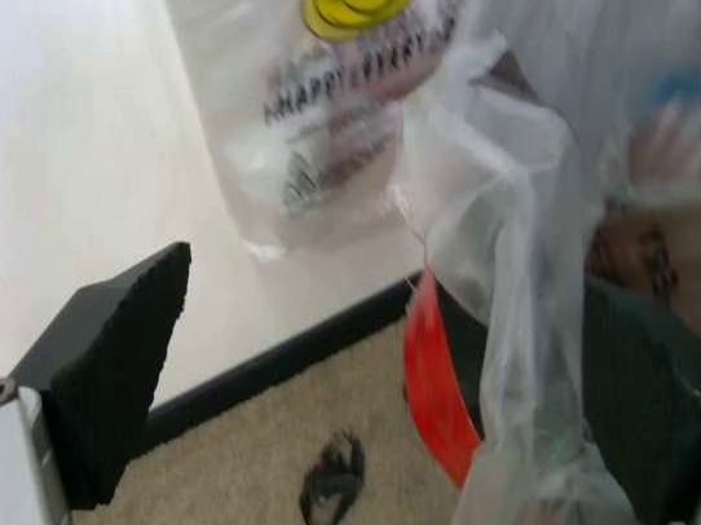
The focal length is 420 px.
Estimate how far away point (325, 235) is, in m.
0.45
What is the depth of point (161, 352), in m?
0.11
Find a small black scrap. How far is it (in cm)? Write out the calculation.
Location: (334, 484)
Opposite edges: (311, 469), (356, 499)
Span in pixels = √((356 - 311)² + (499 - 469)²) = 54 px
Real span ≈ 6.1 cm
Depth = focal length × real span / span in pixels = 420 × 6.1 / 54 = 47.4 cm
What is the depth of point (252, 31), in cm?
36.2
